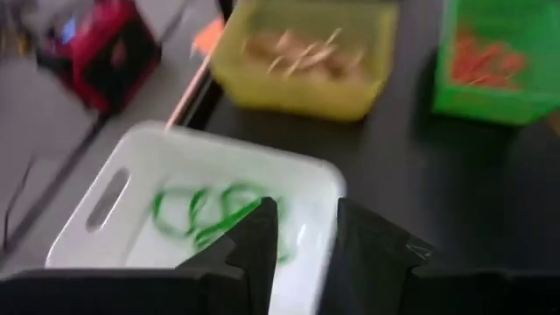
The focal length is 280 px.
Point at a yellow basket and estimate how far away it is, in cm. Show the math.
Pixel: (333, 100)
Edge pixels: (218, 42), (390, 64)
Size in pixels = √((390 - 218)² + (64 - 42)²) = 173 px
Actual size ≈ 19.3 cm
Distance from the camera = focal length · actual size / size in pixels = 280 · 19.3 / 173 = 31.2 cm
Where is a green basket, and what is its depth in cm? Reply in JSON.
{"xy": [518, 22], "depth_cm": 33.4}
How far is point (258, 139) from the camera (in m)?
0.332
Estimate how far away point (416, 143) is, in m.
0.307
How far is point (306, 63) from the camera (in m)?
0.336
